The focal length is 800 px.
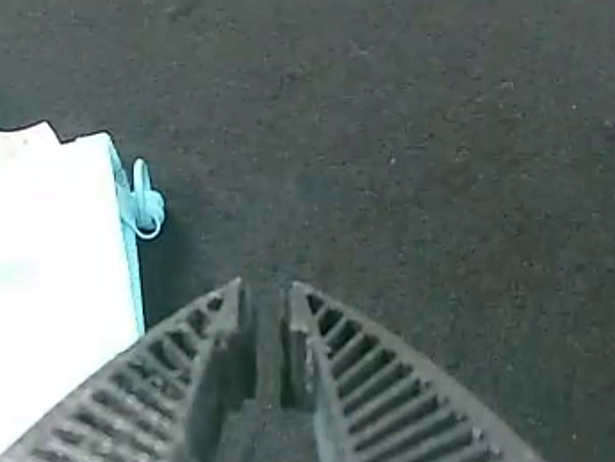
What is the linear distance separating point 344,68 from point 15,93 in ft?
0.424

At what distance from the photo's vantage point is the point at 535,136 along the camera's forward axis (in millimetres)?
273

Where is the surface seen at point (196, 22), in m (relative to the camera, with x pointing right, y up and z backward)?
(-0.046, 0.086, -0.330)

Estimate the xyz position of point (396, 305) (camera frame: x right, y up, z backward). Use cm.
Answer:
(2.7, -2.2, -24.1)

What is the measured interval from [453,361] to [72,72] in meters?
0.191

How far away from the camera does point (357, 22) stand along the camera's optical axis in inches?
12.53

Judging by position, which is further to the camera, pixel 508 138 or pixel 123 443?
pixel 508 138

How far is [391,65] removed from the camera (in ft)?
0.990

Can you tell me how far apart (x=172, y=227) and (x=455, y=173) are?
3.79 inches

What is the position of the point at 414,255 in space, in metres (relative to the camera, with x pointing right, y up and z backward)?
(0.033, -0.008, -0.250)

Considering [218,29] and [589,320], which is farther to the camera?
[218,29]

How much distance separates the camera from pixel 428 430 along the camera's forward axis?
0.099 m

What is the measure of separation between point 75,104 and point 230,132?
65 millimetres

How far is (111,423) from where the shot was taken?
0.101 metres

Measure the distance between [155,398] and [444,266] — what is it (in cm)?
15.5

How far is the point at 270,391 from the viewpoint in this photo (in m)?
0.223

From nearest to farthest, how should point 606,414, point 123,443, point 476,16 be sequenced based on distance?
point 123,443 < point 606,414 < point 476,16

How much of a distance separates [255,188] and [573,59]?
12.7cm

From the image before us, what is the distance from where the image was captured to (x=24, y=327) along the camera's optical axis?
0.752 feet

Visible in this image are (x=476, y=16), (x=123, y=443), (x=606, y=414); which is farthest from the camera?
(x=476, y=16)

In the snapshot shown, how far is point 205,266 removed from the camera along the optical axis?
0.257 metres

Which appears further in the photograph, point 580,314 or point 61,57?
point 61,57

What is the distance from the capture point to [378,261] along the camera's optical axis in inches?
9.88
